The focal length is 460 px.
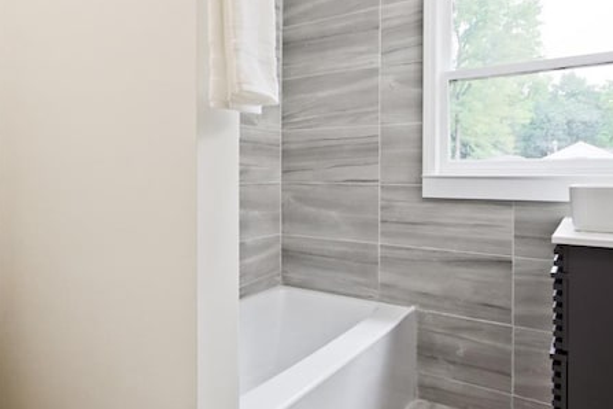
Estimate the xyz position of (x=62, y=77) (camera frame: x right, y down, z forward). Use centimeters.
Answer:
(-66, -34, 114)

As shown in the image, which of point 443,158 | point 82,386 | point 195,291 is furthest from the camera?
point 443,158

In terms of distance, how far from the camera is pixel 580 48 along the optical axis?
2.01 m

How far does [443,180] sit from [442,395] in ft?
3.33

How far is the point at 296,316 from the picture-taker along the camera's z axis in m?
2.56

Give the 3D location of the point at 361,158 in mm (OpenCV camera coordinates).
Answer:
(280, -244, 2419)

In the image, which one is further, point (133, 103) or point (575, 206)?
point (575, 206)

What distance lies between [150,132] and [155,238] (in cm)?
24

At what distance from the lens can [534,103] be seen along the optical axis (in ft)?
6.94

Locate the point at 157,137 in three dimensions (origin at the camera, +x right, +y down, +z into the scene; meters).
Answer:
(-0.33, -0.15, 0.98)

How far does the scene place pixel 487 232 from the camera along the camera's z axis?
2150 mm

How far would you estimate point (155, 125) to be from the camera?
98 cm

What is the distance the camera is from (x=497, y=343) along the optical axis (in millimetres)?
2156

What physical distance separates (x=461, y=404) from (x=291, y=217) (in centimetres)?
122

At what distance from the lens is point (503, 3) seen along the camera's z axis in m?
2.15

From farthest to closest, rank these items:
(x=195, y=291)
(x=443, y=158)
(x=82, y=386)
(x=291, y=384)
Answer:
(x=443, y=158) > (x=291, y=384) > (x=82, y=386) > (x=195, y=291)

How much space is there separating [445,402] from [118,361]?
1.72 metres

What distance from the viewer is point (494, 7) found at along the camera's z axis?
2.17 meters

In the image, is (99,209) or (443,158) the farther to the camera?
(443,158)

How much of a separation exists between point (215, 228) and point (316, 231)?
1.61m

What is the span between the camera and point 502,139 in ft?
7.17

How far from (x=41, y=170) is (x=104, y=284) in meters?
0.40
